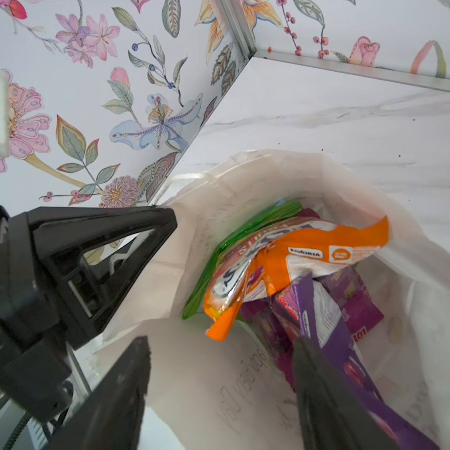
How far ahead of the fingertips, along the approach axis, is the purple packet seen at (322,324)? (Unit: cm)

8.0 centimetres

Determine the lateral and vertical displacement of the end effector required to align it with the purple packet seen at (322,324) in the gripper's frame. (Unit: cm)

Right by 7.6 centimetres and down by 8.0 centimetres

